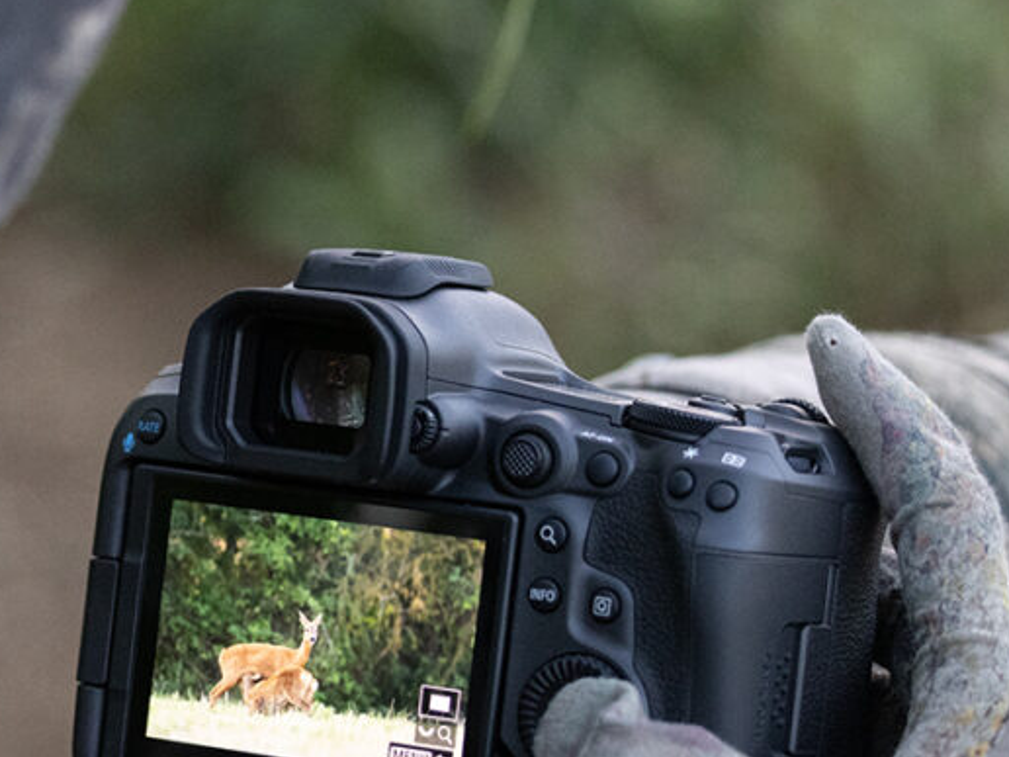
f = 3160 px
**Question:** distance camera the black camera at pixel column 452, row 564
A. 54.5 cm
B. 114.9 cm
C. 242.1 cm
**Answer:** A

